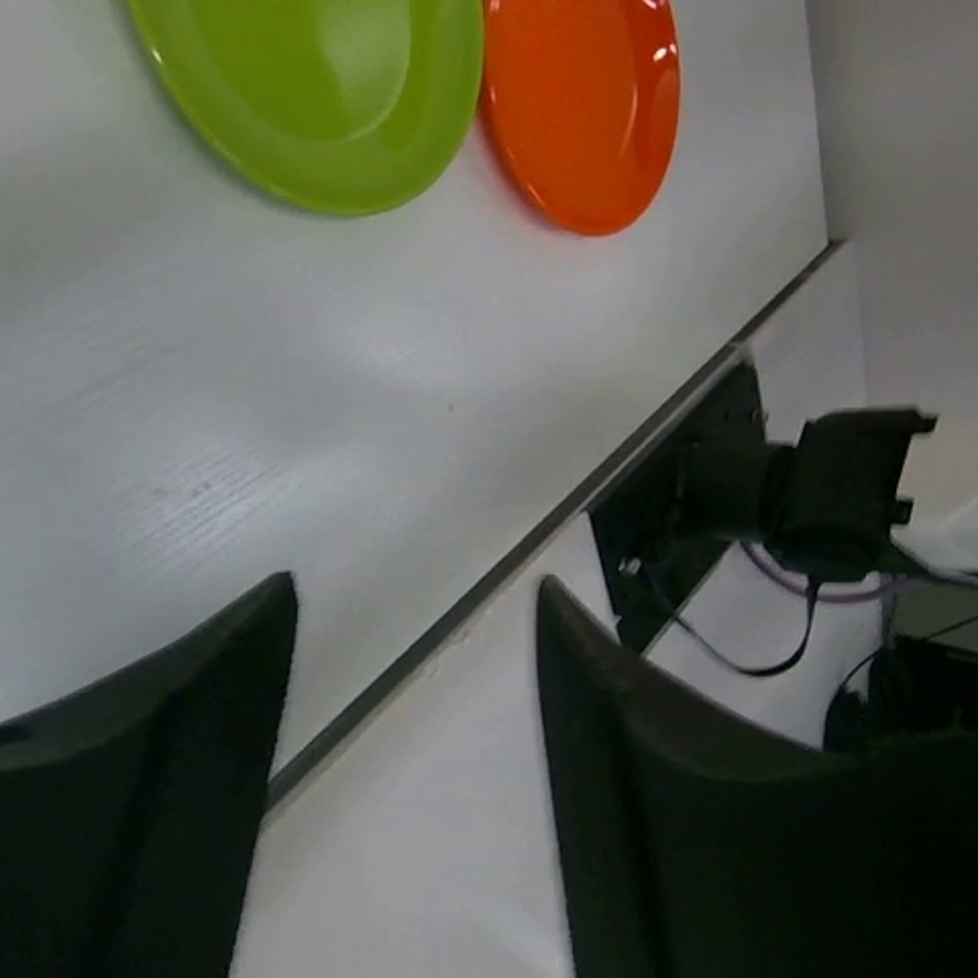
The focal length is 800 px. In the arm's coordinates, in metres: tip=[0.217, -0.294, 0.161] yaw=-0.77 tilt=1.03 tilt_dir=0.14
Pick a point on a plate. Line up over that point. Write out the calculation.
Plate: at (341, 102)
Where the gripper would land: (93, 500)
Offset right in the picture ~ 0.093 m
Offset up in the picture ~ 0.139 m
Picture right, in the arm's axes = (cos(yaw), sin(yaw)) = (cos(-0.77), sin(-0.77)) = (0.718, -0.696)
Picture up, in the arm's axes = (-sin(yaw), cos(yaw)) = (0.696, 0.718)
Move = offset right * picture right + offset up * picture up = 0.093 * (0.718, -0.696) + 0.139 * (0.696, 0.718) = (0.164, 0.035) m
Target = tip + move = (0.217, -0.294) + (0.164, 0.035) = (0.381, -0.259) m
Length of the move = sqrt(0.164**2 + 0.035**2) = 0.168 m
Lined up to begin with (within 0.02 m)? 0.168 >= 0.02, so no
